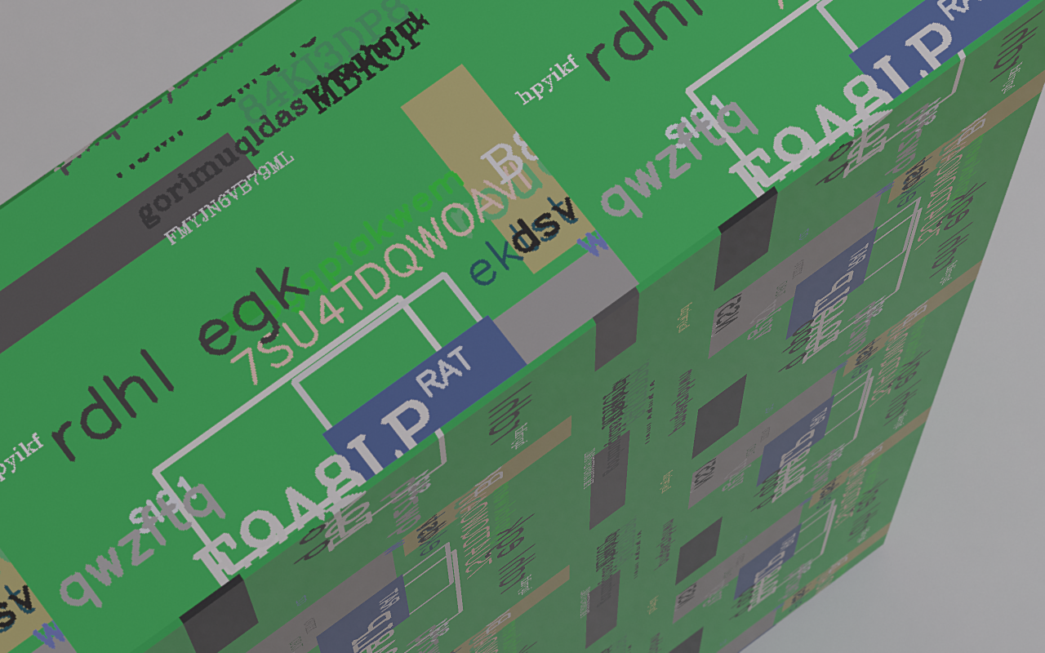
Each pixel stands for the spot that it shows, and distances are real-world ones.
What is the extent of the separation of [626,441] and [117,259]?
93mm

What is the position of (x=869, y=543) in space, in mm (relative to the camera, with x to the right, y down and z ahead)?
(70, 44, 731)

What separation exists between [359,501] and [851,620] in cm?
31.2

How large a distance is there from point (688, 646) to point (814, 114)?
25.1 centimetres

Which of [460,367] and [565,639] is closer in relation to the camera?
[460,367]

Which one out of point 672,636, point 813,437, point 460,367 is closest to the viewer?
point 460,367

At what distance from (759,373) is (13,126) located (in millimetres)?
286

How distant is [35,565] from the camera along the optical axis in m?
0.438

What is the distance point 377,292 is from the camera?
17.63 inches

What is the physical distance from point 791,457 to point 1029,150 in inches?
7.47

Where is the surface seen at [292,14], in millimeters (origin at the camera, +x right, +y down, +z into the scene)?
(-29, -39, 459)

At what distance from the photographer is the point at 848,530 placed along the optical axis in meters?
0.701

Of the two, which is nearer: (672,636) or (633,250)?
(633,250)

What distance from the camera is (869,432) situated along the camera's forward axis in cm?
62.9

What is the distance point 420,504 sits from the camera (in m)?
0.464

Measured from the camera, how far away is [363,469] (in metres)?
0.441

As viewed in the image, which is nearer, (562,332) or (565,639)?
(562,332)

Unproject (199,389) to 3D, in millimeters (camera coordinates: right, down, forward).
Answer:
(-40, 8, 444)

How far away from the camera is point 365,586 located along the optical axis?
0.481m

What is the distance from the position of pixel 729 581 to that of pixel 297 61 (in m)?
0.229

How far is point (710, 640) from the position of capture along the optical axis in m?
0.702

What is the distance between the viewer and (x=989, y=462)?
0.750 meters

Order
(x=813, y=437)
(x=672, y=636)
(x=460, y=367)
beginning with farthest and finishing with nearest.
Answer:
(x=672, y=636), (x=813, y=437), (x=460, y=367)
